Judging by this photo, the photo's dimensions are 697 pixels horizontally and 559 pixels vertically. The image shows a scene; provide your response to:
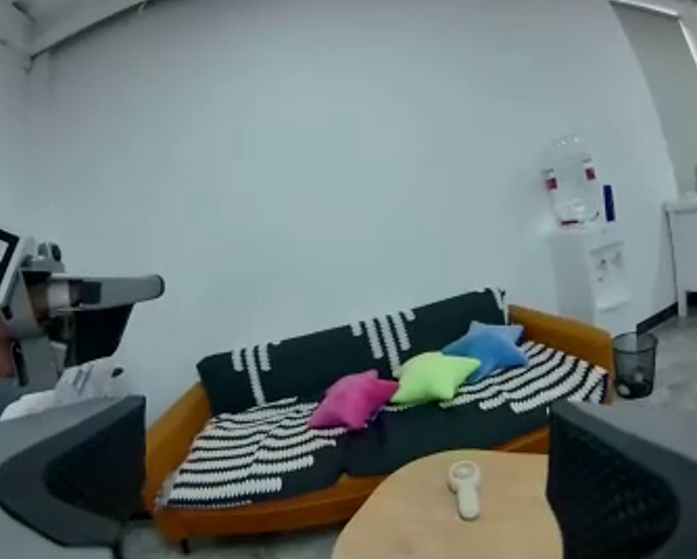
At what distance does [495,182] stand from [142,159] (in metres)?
1.850

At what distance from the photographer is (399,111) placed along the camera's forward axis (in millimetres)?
1455

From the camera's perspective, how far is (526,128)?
1.506 meters

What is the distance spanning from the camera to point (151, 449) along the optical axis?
0.901 metres

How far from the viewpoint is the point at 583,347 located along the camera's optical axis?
38.59 inches

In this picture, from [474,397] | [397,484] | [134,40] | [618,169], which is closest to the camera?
[397,484]

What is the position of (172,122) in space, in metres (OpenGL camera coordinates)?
(-0.916, 0.813, -1.378)

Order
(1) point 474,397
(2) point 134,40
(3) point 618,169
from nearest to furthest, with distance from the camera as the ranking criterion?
(1) point 474,397 → (2) point 134,40 → (3) point 618,169

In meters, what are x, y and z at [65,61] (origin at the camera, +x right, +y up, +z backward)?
(-1.776, 1.350, -1.274)

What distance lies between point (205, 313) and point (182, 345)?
21.3 cm

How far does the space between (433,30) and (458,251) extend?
1.247m

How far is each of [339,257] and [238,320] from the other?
578 mm

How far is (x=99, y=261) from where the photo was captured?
1.402m

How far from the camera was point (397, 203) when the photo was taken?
1.491 meters

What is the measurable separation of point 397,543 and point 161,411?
147.3cm

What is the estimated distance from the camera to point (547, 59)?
1486mm

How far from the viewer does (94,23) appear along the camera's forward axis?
126.8 centimetres

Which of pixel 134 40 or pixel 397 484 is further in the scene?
pixel 134 40

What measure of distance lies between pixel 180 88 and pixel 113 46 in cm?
62.6

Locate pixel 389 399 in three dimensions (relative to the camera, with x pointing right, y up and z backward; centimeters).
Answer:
(15.2, -44.6, -113.7)

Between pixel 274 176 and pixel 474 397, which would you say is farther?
pixel 274 176

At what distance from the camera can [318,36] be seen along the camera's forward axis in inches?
54.88

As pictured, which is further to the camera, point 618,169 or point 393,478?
point 618,169
